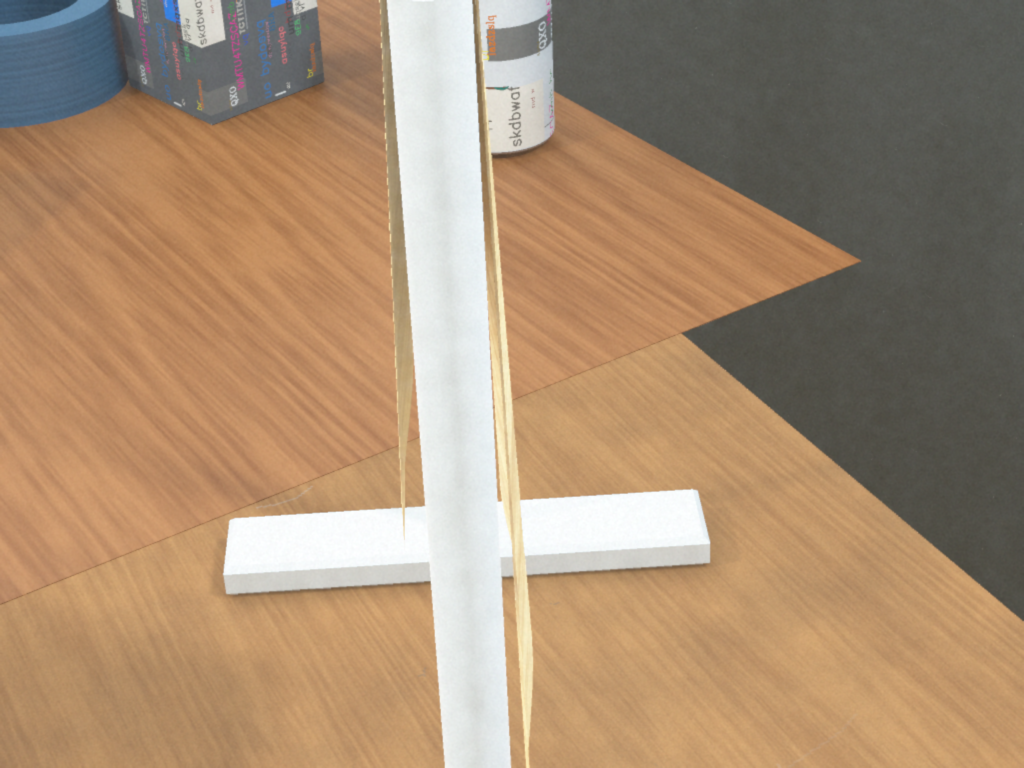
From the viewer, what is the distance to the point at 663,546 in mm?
625

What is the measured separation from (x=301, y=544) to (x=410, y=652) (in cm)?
5.8

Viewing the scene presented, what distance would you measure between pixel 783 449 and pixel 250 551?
19.7 centimetres

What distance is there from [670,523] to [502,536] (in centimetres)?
5.6

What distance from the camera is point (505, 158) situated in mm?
899

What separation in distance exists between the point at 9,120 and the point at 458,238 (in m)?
0.81

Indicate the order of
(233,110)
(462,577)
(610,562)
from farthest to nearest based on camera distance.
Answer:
(233,110) → (610,562) → (462,577)

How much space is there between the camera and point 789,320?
4.455ft

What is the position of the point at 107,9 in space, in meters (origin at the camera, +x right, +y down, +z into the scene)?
(-0.204, -0.189, 0.959)

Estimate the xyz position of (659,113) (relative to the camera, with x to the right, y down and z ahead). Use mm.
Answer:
(112, -206, 1446)

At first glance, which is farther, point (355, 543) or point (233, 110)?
point (233, 110)

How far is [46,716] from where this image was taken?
0.58 meters

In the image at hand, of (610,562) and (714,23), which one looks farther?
(714,23)

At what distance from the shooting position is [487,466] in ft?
0.65

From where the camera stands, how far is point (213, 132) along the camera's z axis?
36.85 inches

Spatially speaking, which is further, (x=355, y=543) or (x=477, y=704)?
(x=355, y=543)

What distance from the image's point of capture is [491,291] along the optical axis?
0.40 meters

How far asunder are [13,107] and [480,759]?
788 mm

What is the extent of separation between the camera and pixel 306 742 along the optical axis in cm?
56.7

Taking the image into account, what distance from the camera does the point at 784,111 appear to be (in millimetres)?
1288

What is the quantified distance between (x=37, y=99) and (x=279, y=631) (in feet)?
1.42

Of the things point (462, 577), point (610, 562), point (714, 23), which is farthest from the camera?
point (714, 23)

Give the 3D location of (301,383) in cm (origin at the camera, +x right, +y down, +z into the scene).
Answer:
(-8.2, 0.0, 73.7)
